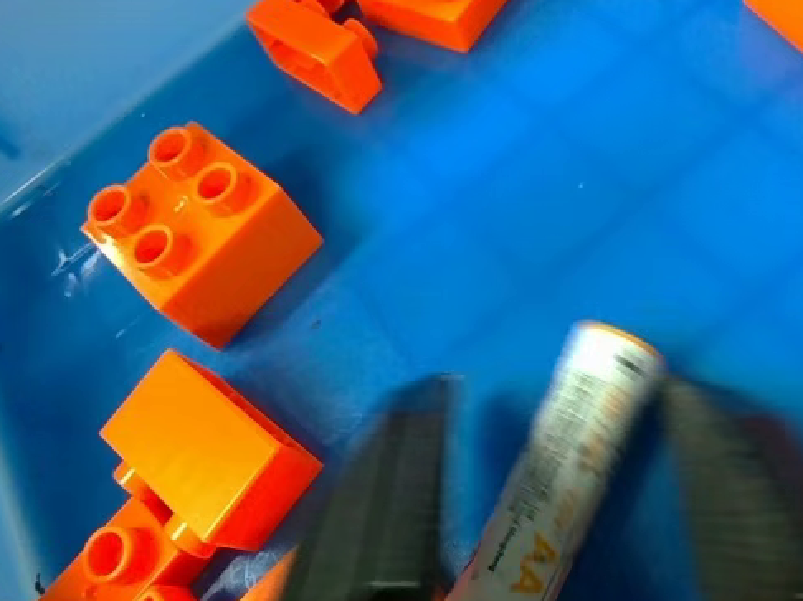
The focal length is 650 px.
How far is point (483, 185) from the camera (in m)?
0.13
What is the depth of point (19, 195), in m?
0.16
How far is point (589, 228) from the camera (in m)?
0.12
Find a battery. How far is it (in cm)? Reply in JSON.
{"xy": [608, 372], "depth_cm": 10.0}
